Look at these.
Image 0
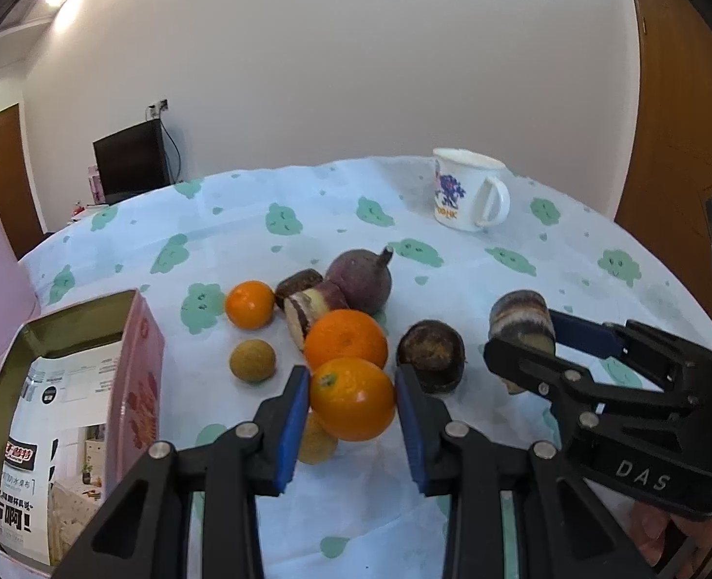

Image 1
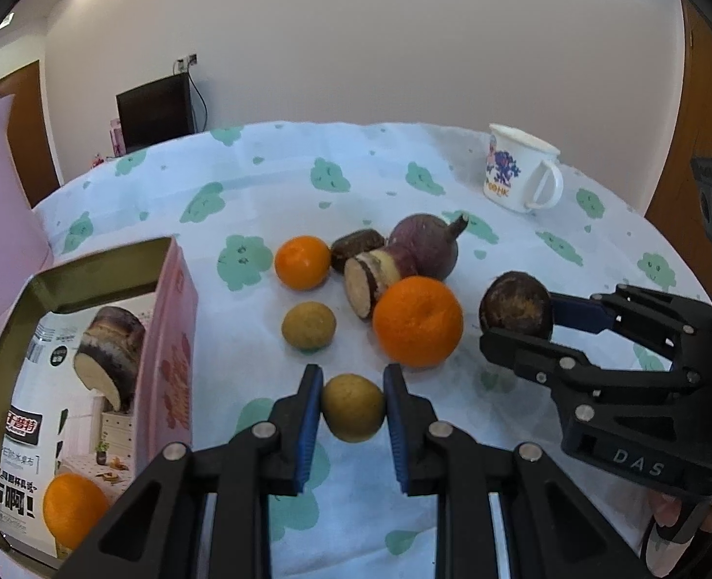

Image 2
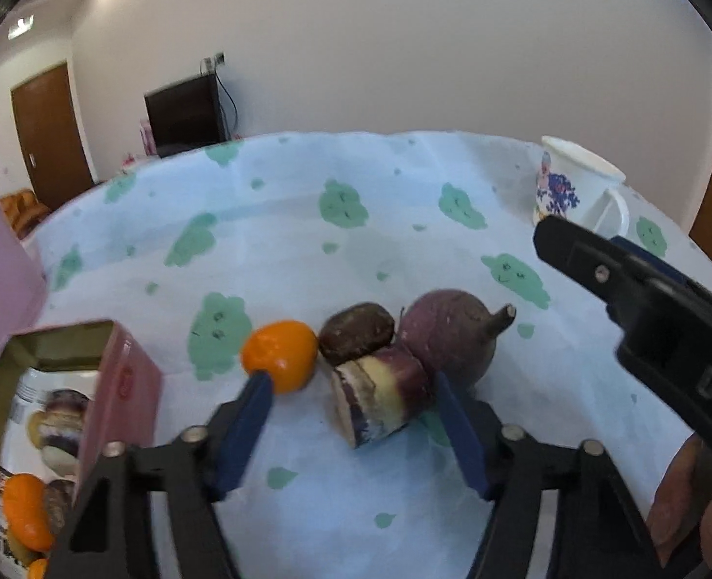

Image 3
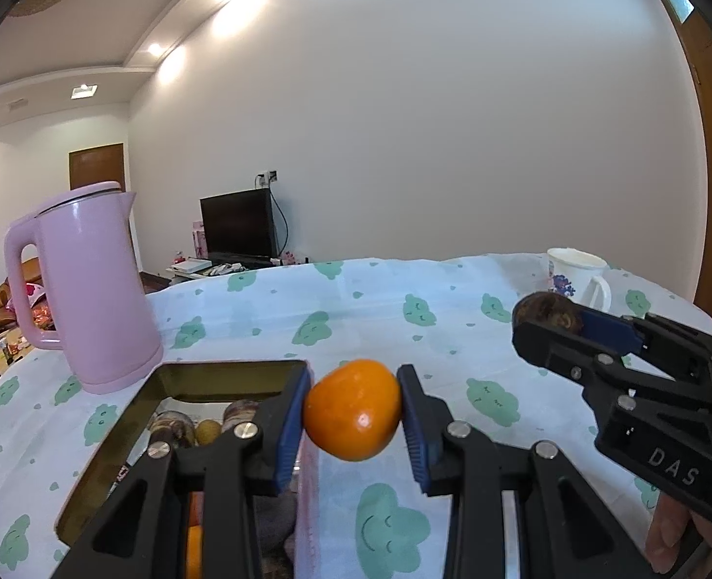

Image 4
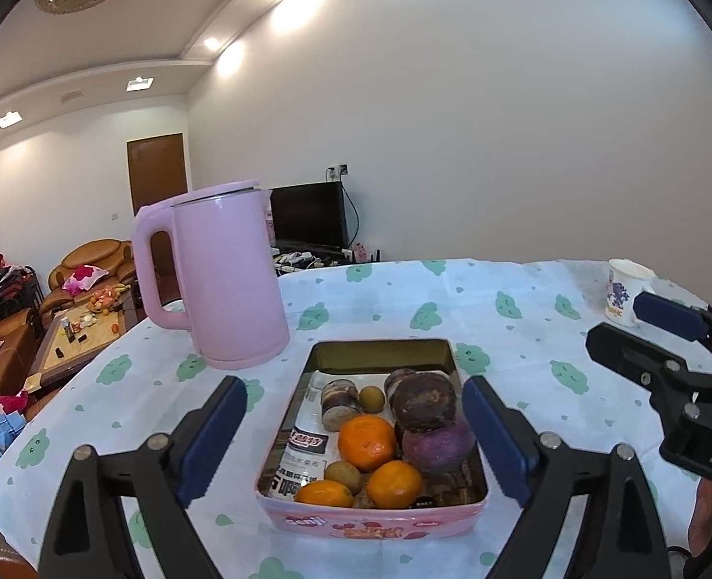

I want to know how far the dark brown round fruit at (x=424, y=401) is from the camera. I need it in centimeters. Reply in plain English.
It's 16.5 centimeters away.
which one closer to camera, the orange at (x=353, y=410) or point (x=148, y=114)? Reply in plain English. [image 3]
Going with the orange at (x=353, y=410).
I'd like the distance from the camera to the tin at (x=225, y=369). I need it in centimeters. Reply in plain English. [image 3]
I'd say 23.5 centimeters.
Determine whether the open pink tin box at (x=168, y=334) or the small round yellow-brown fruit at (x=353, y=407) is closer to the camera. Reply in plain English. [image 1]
the small round yellow-brown fruit
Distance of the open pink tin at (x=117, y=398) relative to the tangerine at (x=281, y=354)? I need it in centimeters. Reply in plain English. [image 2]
My estimate is 8.5 centimeters.
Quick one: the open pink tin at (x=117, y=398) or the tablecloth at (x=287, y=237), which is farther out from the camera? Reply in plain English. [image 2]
The tablecloth is the more distant one.
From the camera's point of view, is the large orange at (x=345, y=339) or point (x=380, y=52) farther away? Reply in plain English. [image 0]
Point (x=380, y=52), I'd say.
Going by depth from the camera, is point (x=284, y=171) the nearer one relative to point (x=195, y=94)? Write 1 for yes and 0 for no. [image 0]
1
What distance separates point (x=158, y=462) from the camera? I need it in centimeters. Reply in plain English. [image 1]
Roughly 5.6 centimeters.
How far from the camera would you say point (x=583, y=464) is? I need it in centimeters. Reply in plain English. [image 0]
It's about 6.1 centimeters away.
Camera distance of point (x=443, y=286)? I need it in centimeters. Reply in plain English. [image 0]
I'd estimate 26.1 centimeters.
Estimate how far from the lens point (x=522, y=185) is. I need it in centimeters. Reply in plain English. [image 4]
I'd estimate 120.6 centimeters.
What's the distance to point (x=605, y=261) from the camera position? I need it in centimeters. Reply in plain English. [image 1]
It's 27.1 centimeters away.
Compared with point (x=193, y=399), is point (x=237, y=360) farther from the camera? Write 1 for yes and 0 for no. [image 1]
1
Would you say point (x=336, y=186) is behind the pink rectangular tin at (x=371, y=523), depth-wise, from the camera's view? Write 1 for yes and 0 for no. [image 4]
1
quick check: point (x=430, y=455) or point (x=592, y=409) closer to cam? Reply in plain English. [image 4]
It looks like point (x=430, y=455) is nearer.
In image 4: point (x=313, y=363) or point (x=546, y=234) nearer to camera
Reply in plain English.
Point (x=313, y=363), I think.
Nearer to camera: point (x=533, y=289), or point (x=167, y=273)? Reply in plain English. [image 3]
Point (x=533, y=289), it seems.
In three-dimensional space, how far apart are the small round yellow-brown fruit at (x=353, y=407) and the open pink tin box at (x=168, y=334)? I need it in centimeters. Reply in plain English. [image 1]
Close to 9.4 centimeters.
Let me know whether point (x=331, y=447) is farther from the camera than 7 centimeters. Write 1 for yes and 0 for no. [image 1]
1
